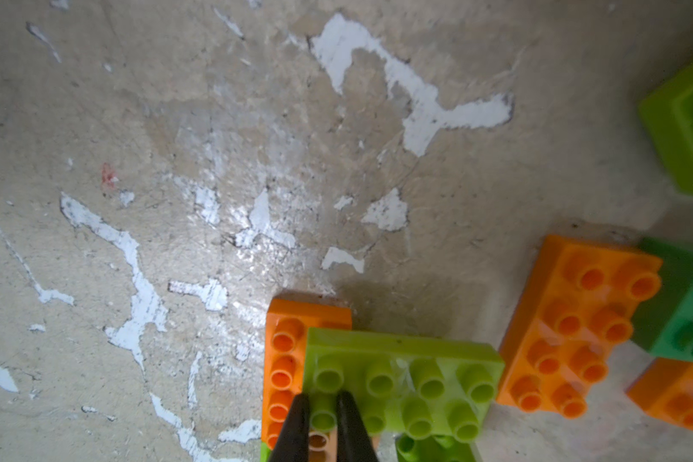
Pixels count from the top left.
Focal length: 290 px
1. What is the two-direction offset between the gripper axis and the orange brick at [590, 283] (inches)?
3.4 right / 1.4 up
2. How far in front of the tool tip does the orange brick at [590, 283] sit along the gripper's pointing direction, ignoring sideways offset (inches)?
0.6
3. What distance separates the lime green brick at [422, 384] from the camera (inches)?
3.5
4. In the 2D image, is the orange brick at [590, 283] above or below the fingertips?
above
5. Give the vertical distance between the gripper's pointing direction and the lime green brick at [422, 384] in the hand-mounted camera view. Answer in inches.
0.5 up
